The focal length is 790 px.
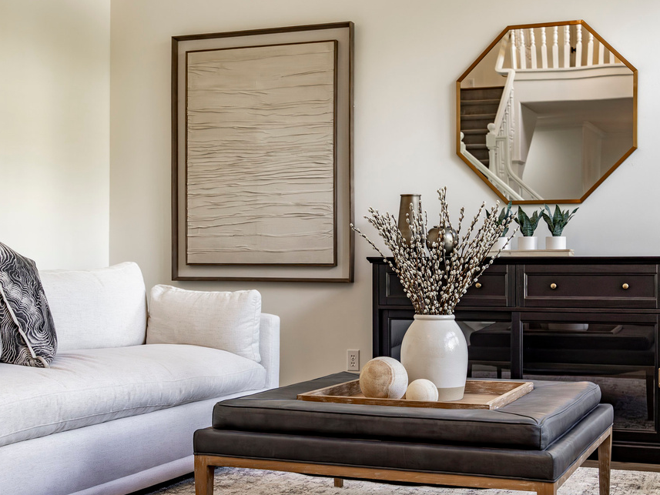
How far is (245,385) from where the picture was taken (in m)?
3.15

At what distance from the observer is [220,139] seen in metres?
4.37

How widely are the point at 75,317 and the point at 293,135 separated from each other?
5.31ft

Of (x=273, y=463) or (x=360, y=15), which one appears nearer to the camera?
(x=273, y=463)

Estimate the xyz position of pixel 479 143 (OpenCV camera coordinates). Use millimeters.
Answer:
(745, -518, 3917)

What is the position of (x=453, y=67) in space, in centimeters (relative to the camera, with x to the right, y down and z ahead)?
(63, -92, 400)

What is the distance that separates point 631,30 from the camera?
369 cm

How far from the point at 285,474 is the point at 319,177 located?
5.81 ft

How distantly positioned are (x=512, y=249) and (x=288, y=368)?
1364 mm

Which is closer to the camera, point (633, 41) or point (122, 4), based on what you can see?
point (633, 41)

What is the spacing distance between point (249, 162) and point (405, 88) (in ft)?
3.06

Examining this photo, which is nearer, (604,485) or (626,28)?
(604,485)

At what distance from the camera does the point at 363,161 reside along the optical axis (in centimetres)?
413

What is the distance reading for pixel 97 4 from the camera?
4.58m

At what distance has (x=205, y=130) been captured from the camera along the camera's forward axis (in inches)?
173

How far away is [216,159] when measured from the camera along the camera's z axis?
4367 millimetres

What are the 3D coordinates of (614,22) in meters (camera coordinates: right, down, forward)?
(1.35, -1.07, 3.72)

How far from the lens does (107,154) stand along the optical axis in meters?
4.62

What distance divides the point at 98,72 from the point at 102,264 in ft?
3.63

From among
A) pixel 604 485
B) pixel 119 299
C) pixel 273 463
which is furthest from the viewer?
pixel 119 299

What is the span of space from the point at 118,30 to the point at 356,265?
6.63ft

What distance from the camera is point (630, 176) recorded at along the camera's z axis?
367cm

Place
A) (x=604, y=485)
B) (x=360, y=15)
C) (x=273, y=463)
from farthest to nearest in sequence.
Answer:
(x=360, y=15), (x=604, y=485), (x=273, y=463)
